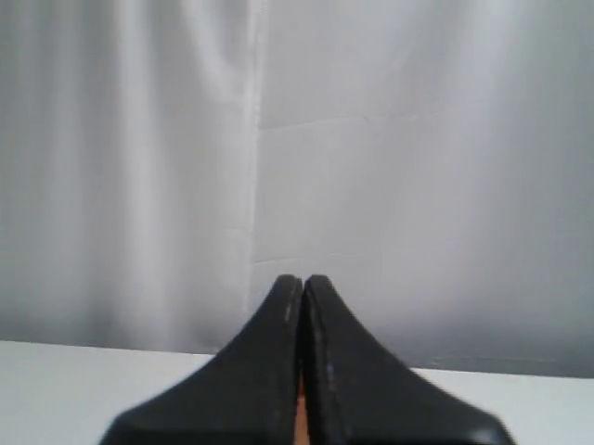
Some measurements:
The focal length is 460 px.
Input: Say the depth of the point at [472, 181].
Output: Approx. 75 cm.
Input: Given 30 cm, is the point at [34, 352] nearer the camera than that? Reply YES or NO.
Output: NO.
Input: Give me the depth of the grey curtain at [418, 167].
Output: Approx. 77 cm.
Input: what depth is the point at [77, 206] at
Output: Approx. 92 cm.
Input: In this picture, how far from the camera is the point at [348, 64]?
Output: Approx. 77 cm.
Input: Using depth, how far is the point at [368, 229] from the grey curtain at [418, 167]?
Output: Approx. 14 cm.
